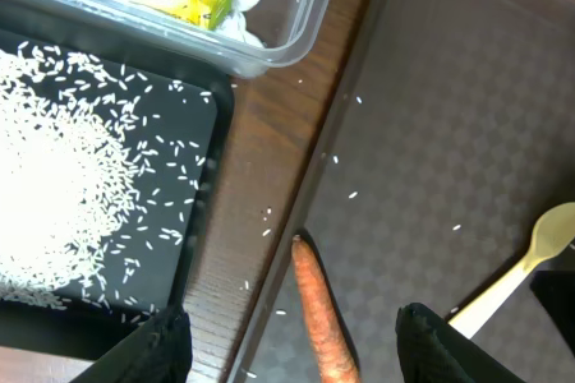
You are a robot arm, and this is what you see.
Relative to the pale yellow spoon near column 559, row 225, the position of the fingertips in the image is lower.
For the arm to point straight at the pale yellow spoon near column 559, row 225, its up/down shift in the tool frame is 10.7 centimeters down.
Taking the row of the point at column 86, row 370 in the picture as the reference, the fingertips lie above it.
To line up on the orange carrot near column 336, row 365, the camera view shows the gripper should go down.
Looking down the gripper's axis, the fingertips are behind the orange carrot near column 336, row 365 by 12.5 centimeters.
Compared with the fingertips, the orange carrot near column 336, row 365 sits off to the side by 3.2 centimeters right.
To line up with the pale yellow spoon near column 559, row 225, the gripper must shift right.
